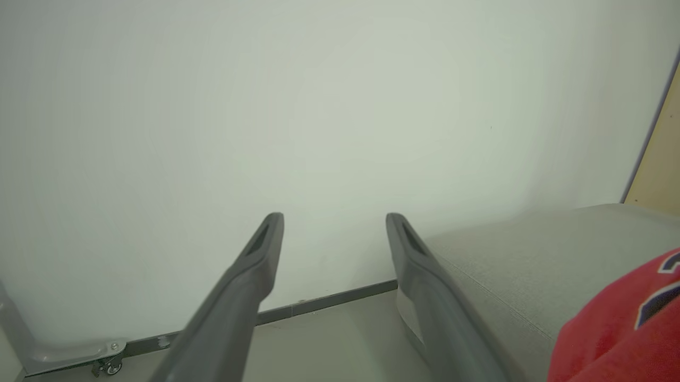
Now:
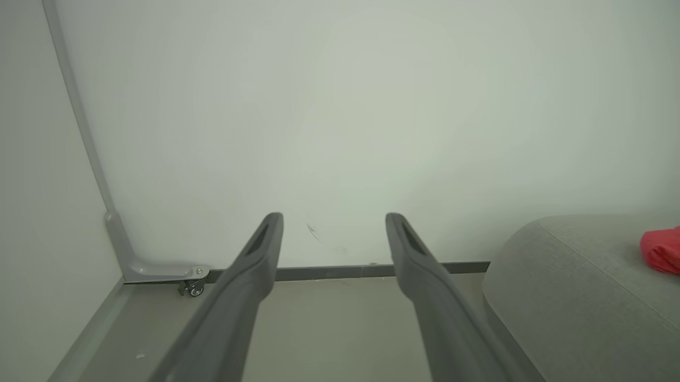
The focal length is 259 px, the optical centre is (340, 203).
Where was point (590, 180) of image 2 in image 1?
[469, 196]
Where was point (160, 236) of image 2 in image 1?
[64, 316]
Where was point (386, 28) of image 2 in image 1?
[277, 95]
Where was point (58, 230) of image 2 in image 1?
out of view
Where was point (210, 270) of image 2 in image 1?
[127, 343]
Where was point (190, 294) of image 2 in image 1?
[106, 373]
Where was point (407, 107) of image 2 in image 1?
[307, 158]
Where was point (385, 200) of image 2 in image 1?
[302, 240]
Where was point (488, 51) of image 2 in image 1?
[366, 107]
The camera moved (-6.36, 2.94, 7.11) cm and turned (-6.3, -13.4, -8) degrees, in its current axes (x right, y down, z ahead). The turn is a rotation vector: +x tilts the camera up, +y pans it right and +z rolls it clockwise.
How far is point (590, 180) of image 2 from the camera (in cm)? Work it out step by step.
Match in image 1: (469, 196)
Lens distortion: too large to triangulate
Depth: about 75.8 cm
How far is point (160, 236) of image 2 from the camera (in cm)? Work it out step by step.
Match in image 1: (64, 316)
Lens distortion: too large to triangulate
Depth: about 67.0 cm
